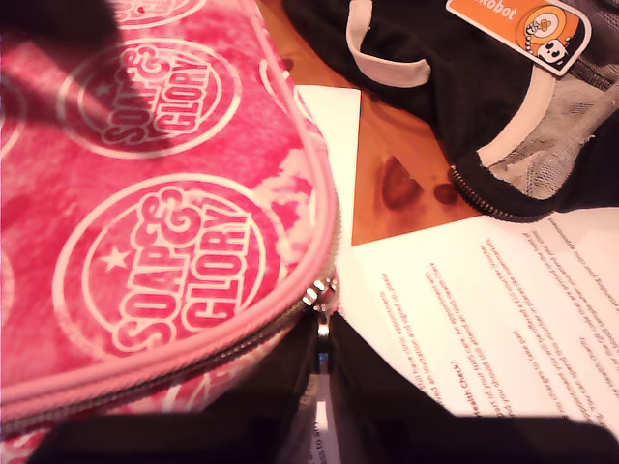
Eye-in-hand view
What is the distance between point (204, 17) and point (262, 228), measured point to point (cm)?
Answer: 9.7
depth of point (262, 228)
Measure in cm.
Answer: 11.6
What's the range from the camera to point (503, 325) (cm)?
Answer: 20.1
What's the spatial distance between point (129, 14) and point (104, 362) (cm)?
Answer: 12.9
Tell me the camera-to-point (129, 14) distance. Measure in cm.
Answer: 16.1
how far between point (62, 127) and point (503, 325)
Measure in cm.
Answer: 19.0
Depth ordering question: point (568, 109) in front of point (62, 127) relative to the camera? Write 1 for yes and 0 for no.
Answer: 0
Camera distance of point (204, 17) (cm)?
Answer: 16.4
